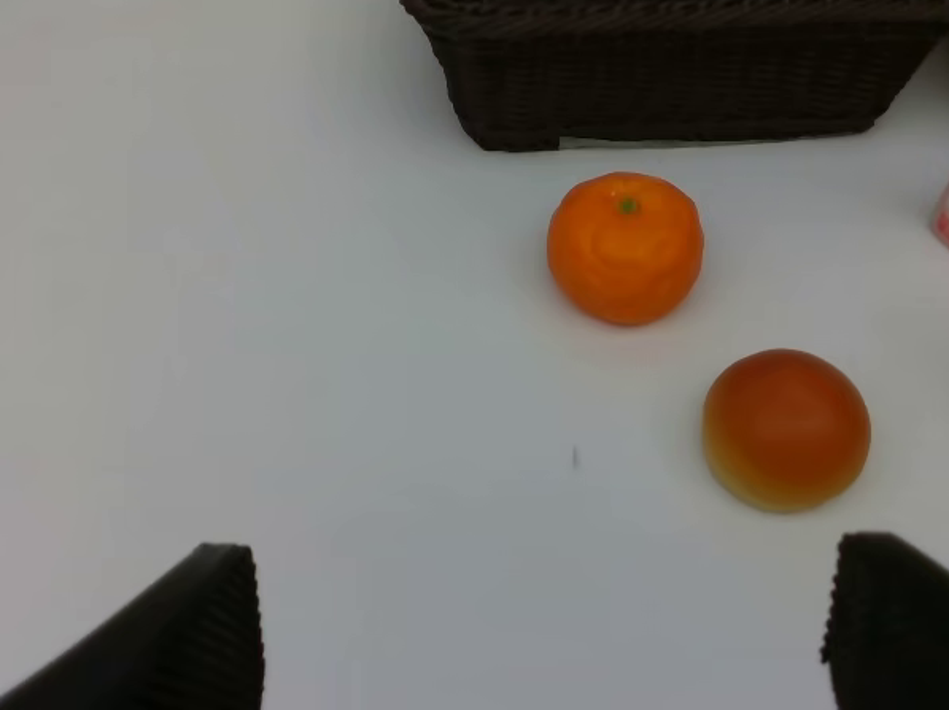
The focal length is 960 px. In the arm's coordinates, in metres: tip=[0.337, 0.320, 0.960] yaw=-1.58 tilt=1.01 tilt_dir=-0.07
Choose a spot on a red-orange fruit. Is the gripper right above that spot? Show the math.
Red-orange fruit: pixel (789, 429)
Spot straight below the gripper: below the image
Offset right in the image ≈ 0.116 m
Offset up in the image ≈ 0.128 m
Image right, in the arm's axes = (cos(yaw), sin(yaw)) = (cos(-1.58), sin(-1.58)) = (-0.009, -1.000)
Image up, in the arm's axes = (-sin(yaw), cos(yaw)) = (1.000, -0.009)
Move = offset right * image right + offset up * image up = 0.116 * (-0.009, -1.000) + 0.128 * (1.000, -0.009) = (0.127, -0.117) m
New position = tip + move = (0.337, 0.320) + (0.127, -0.117) = (0.464, 0.203) m
Distance to move = sqrt(0.127^2 + (-0.117)^2) = 0.173 m
Lined up (within 0.02 m)? 0.173 >= 0.02, so no
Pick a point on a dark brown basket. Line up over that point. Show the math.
Dark brown basket: pixel (682, 89)
Spot straight below the gripper: below the image
Offset right in the image ≈ 0.098 m
Offset up in the image ≈ 0.320 m
Image right, in the arm's axes = (cos(yaw), sin(yaw)) = (cos(-1.58), sin(-1.58)) = (-0.009, -1.000)
Image up, in the arm's axes = (-sin(yaw), cos(yaw)) = (1.000, -0.009)
Move = offset right * image right + offset up * image up = 0.098 * (-0.009, -1.000) + 0.320 * (1.000, -0.009) = (0.319, -0.101) m
New position = tip + move = (0.337, 0.320) + (0.319, -0.101) = (0.656, 0.219) m
Distance to move = sqrt(0.319^2 + (-0.101)^2) = 0.335 m
Lined up already (within 0.02 m)? 0.335 >= 0.02, so no
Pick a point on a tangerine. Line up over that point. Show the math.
Tangerine: pixel (627, 245)
Spot straight below the gripper: below the image
Offset right in the image ≈ 0.064 m
Offset up in the image ≈ 0.221 m
Image right, in the arm's axes = (cos(yaw), sin(yaw)) = (cos(-1.58), sin(-1.58)) = (-0.009, -1.000)
Image up, in the arm's axes = (-sin(yaw), cos(yaw)) = (1.000, -0.009)
Move = offset right * image right + offset up * image up = 0.064 * (-0.009, -1.000) + 0.221 * (1.000, -0.009) = (0.220, -0.066) m
New position = tip + move = (0.337, 0.320) + (0.220, -0.066) = (0.557, 0.254) m
Distance to move = sqrt(0.220^2 + (-0.066)^2) = 0.230 m
Lined up already (within 0.02 m)? 0.230 >= 0.02, so no
